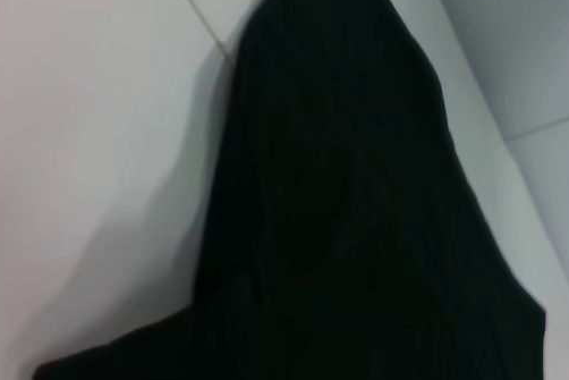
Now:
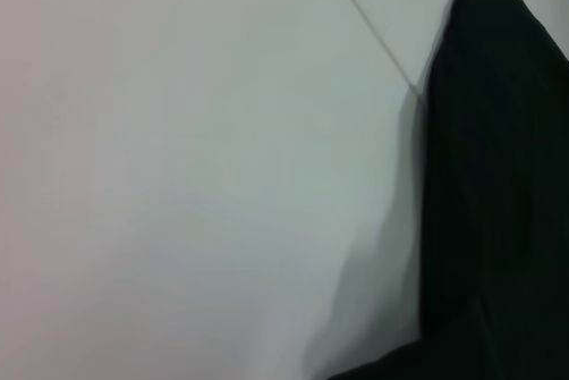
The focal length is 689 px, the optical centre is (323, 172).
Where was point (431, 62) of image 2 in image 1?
[248, 20]
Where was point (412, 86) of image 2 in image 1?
[219, 44]
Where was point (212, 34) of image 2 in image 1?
out of view
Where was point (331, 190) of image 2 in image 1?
[87, 148]
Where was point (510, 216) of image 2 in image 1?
[325, 187]
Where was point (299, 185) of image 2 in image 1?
[38, 140]
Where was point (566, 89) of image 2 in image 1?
[406, 63]
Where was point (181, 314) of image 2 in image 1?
out of view
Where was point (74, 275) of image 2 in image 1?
out of view
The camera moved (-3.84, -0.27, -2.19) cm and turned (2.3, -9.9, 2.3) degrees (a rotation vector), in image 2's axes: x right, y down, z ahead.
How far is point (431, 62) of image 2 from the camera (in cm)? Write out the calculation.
Same point in image 1: (248, 20)
Lens distortion: small
With the camera's turn undone = (248, 20) rotated by (-2.3, 9.9, -2.3) degrees = (362, 50)
Shift in x = 362 - 431 = -69 px
Pixels from centre = 362 - 323 = 39 px
Depth = (focal length · move right - pixels from centre · move ahead) / shift = (689 · (-3.84) - 39 · (-2.19)) / (-69) = (-2645.76 - (-85.41)) / (-69) = -2560.35 / (-69) = 37.1 cm
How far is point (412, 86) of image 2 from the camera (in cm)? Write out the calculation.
Same point in image 1: (219, 44)
Lens distortion: small
With the camera's turn undone = (219, 44) rotated by (-2.3, 9.9, -2.3) degrees = (335, 76)
Shift in x = 335 - 412 = -77 px
Pixels from centre = 335 - 323 = 12 px
Depth = (focal length · move right - pixels from centre · move ahead) / shift = (689 · (-3.84) - 12 · (-2.19)) / (-77) = (-2645.76 - (-26.28)) / (-77) = -2619.48 / (-77) = 34.0 cm
